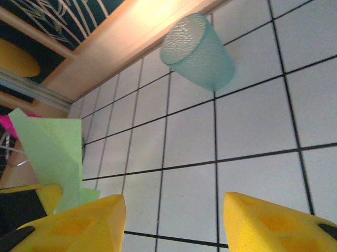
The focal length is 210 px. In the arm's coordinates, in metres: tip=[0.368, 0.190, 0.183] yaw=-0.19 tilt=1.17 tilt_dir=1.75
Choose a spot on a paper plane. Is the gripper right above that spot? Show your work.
Paper plane: at (50, 150)
Spot straight below the gripper: (287, 232)
Offset right in the image ~ -0.194 m
Offset up in the image ~ 0.093 m
Image right, in the arm's axes = (cos(yaw), sin(yaw)) = (cos(-0.19), sin(-0.19)) = (0.982, -0.189)
Image up, in the arm's axes = (-sin(yaw), cos(yaw)) = (0.189, 0.982)
Move = offset right * image right + offset up * image up = -0.194 * (0.982, -0.189) + 0.093 * (0.189, 0.982) = (-0.173, 0.128) m
Target = tip + move = (0.368, 0.190) + (-0.173, 0.128) = (0.195, 0.318) m
Distance to move = sqrt((-0.173)**2 + 0.128**2) = 0.215 m
Lined up (within 0.02 m)? 0.215 >= 0.02, so no
